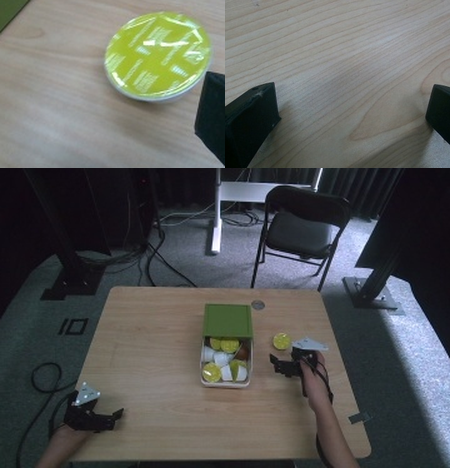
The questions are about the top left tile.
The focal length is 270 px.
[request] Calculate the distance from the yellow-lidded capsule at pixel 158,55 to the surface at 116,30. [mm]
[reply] 51 mm.
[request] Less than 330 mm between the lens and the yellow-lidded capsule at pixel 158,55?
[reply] Yep.
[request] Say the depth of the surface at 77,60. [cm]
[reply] 18.5 cm.
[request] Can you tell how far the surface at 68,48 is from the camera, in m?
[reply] 0.191 m.
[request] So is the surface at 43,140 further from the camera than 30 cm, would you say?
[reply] Nope.
